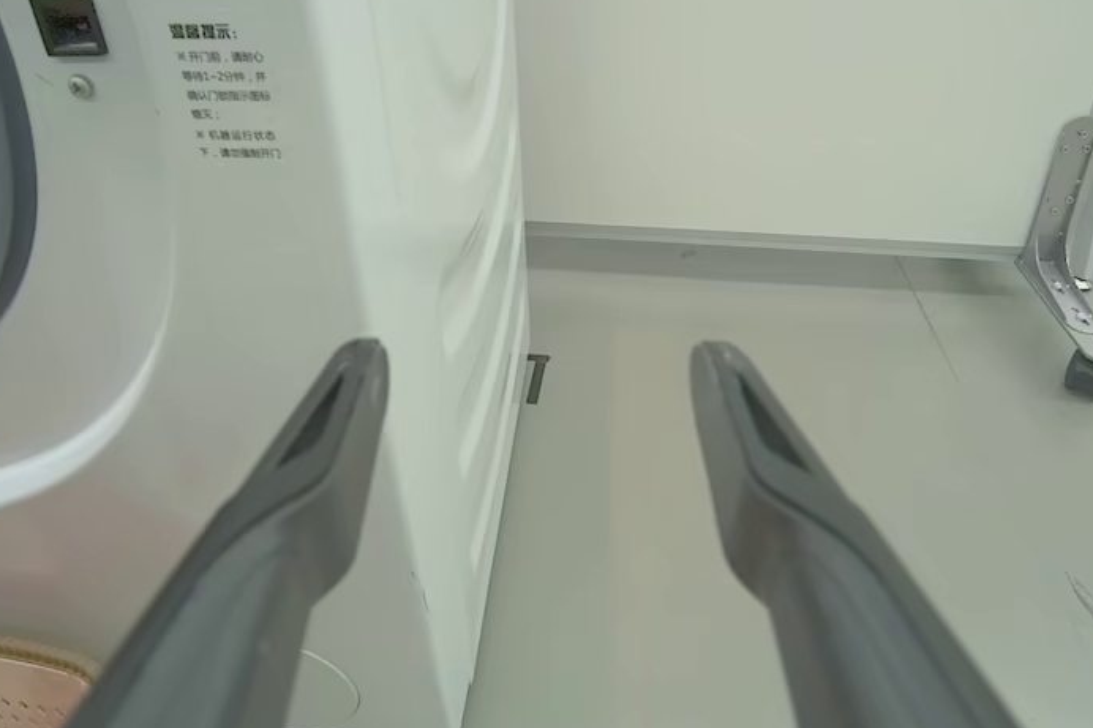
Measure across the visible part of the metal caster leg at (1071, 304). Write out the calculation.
Actual size ≈ 25.2 cm
Edges: (1053, 154), (1082, 395)
Size in the image = √((1082 - 1053)² + (395 - 154)²) = 243 px
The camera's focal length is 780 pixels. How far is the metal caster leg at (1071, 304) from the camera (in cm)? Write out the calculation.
Distance from the camera = focal length × actual size / size in the image = 780 × 25.2 / 243 = 80.9 cm
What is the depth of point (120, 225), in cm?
30.4
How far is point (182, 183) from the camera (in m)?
0.272
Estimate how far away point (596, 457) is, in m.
0.734
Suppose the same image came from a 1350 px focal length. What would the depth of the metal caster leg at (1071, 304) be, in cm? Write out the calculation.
Distance from the camera = focal length × actual size / size in the image = 1350 × 25.2 / 243 = 140.0 cm
